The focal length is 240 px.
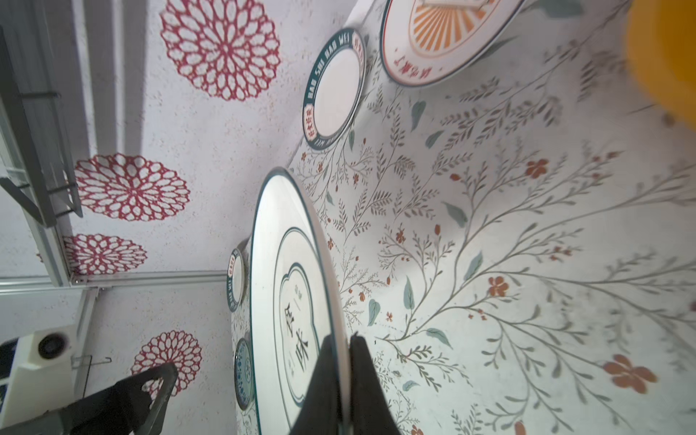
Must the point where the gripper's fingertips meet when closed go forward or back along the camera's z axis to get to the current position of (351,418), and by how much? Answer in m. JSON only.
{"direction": "back", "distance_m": 0.029}

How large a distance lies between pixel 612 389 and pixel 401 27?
1.190 ft

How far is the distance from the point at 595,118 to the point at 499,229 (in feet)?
0.297

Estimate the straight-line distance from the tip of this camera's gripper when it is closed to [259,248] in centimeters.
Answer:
13.0

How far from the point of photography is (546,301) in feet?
0.565

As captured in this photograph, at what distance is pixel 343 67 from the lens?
39.9 centimetres

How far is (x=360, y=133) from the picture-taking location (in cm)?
35.8

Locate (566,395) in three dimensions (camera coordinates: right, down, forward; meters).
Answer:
(0.145, 0.113, 0.160)

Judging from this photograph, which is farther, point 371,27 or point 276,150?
point 276,150

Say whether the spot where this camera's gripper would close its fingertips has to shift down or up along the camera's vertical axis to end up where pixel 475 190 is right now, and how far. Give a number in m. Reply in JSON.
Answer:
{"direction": "up", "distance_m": 0.068}

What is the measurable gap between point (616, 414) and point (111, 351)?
3.245 feet

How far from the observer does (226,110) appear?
46.9 cm

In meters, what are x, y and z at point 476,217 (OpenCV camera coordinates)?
(0.116, 0.005, 0.217)

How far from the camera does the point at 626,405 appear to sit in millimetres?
140

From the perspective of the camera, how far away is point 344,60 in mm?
395

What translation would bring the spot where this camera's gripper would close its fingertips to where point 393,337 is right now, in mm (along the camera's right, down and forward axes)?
(55, 83, 180)

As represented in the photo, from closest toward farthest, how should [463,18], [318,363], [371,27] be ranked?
[318,363] → [463,18] → [371,27]

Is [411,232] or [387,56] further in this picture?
[387,56]

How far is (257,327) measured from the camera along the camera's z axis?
209 mm

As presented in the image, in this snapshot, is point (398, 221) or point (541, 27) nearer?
point (541, 27)

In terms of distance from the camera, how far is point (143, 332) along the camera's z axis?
2.373 ft

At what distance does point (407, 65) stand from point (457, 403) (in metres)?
0.329

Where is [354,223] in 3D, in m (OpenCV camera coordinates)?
(0.012, 0.016, 0.349)

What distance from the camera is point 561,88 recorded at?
0.582 ft

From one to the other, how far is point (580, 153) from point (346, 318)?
29.7cm

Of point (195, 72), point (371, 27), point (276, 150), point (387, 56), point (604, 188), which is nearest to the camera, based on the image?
point (604, 188)

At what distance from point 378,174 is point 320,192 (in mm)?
144
